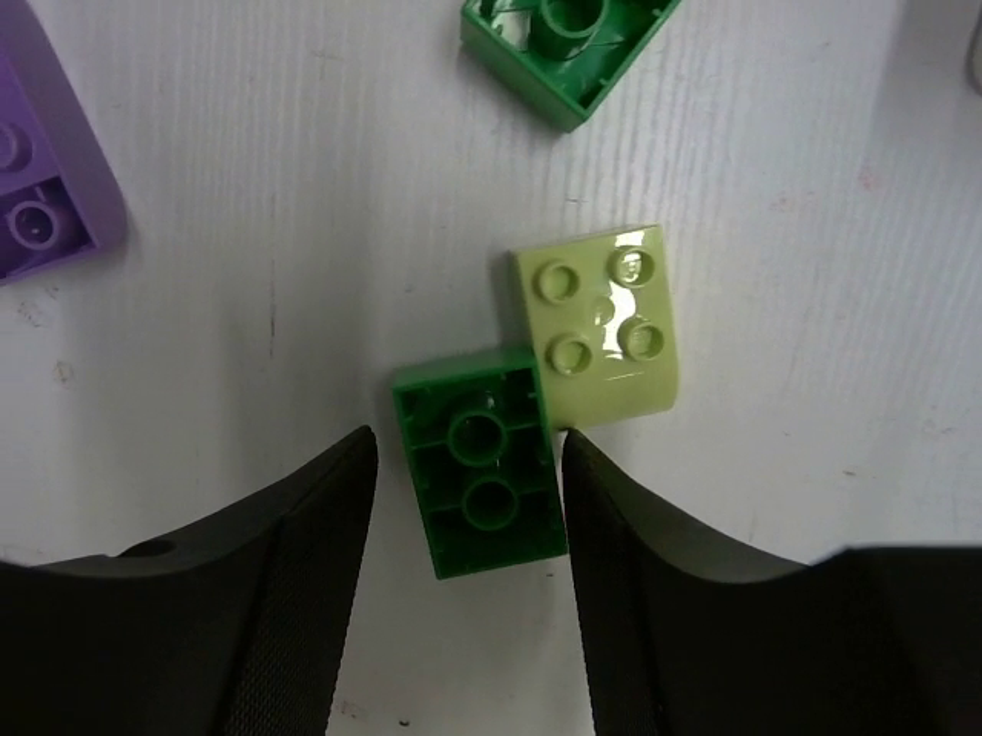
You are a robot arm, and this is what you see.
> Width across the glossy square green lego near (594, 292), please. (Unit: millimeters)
32
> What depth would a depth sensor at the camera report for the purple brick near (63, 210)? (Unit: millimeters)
119
